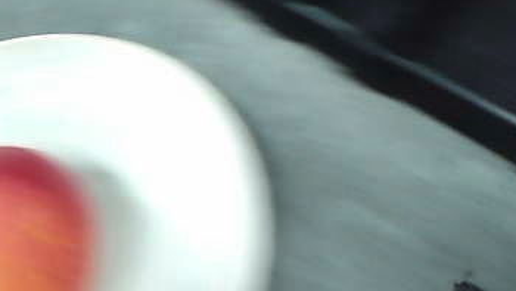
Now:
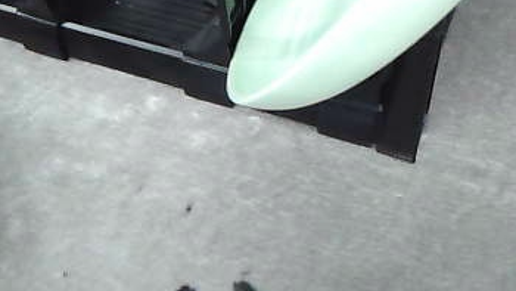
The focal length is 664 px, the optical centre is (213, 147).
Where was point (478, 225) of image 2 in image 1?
out of view
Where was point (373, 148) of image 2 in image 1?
out of view
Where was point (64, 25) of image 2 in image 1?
[409, 65]
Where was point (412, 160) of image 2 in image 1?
out of view
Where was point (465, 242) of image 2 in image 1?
out of view
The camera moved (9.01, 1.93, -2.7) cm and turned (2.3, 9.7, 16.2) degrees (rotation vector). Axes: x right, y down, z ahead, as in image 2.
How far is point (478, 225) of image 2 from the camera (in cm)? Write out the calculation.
Match in image 1: out of view, so can't triangulate
Estimated depth: about 25.0 cm
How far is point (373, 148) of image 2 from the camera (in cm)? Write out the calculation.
Match in image 1: out of view, so can't triangulate
Estimated depth: about 27.3 cm
